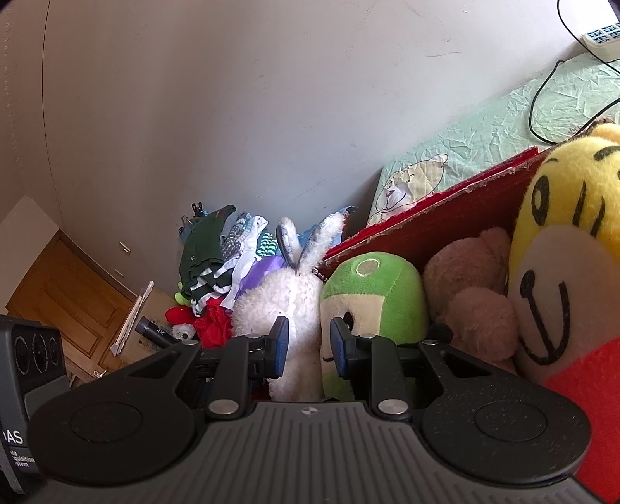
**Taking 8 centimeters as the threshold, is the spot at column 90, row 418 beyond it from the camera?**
no

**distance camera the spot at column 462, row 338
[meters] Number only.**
0.110

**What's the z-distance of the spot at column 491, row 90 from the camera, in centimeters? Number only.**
40.2

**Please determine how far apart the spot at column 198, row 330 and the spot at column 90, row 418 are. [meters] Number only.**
0.656

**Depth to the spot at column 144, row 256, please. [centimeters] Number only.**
142.3

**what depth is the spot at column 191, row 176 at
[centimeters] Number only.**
84.1

